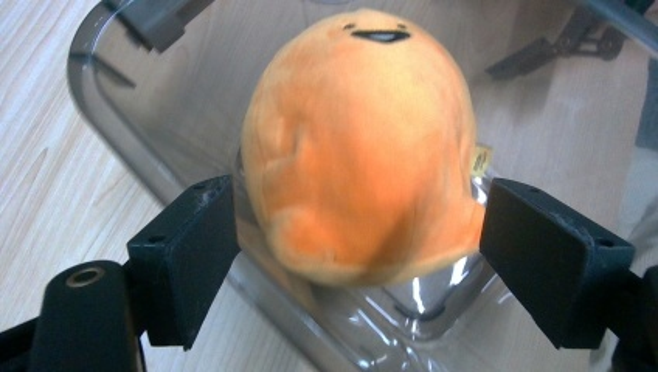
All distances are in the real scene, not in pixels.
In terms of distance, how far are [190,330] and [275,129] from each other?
0.098 metres

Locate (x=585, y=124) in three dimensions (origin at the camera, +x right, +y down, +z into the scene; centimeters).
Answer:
(18.8, -4.5, 24.5)

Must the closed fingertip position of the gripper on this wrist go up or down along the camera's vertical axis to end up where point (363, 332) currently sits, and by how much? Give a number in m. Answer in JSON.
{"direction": "down", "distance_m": 0.089}

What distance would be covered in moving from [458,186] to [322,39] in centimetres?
8.9

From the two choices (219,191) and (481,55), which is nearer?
(219,191)

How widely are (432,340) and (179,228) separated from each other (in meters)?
0.199

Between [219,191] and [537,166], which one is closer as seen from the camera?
[219,191]

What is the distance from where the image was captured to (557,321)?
73mm

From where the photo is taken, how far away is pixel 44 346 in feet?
0.158

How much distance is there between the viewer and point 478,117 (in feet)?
0.818

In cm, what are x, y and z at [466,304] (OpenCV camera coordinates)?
(9.1, 7.8, 22.2)

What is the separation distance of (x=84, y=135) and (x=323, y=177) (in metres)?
0.223

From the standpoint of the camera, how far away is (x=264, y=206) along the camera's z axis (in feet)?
0.499

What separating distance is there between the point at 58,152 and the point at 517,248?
1.011 feet

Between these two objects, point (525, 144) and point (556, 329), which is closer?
point (556, 329)

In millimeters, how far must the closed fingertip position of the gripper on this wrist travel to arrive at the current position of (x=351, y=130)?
36

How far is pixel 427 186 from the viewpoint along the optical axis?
0.450 feet

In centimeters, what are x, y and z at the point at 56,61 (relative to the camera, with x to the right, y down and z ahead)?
(-22.1, -10.2, 27.2)

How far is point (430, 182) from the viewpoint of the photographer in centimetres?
13.7

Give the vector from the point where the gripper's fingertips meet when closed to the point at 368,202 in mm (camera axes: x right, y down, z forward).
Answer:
(6, -1, 21)

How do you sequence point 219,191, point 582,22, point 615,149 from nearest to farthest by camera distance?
1. point 219,191
2. point 582,22
3. point 615,149

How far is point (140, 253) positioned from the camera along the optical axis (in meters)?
0.065

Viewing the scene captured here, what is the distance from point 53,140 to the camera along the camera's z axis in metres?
0.257

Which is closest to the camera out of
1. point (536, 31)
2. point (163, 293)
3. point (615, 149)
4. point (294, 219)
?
point (163, 293)

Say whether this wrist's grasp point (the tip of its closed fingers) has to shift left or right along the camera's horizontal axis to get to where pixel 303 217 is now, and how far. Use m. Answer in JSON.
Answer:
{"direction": "left", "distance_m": 0.020}

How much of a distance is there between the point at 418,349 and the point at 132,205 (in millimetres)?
222

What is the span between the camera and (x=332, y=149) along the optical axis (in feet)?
0.449
